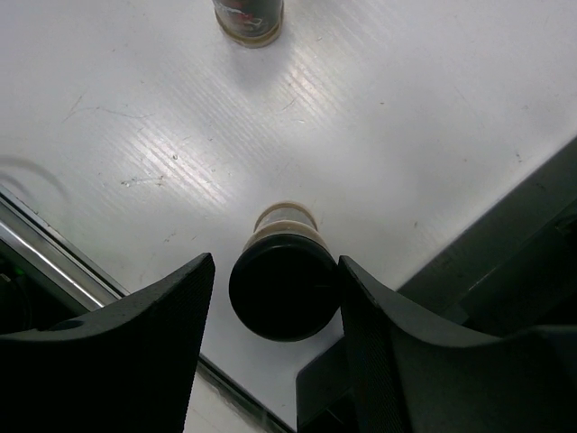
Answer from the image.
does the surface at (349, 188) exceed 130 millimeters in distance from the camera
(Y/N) Y
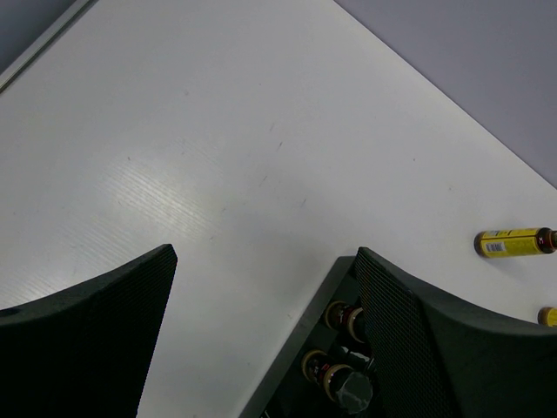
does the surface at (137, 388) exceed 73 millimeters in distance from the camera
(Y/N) Y
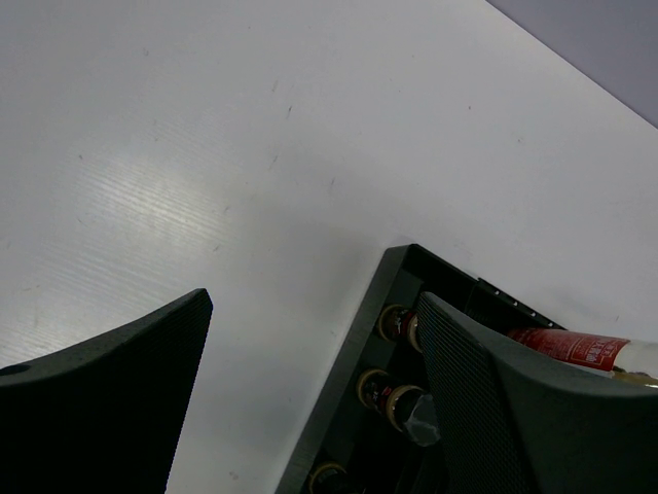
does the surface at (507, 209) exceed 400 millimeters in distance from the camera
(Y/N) Y
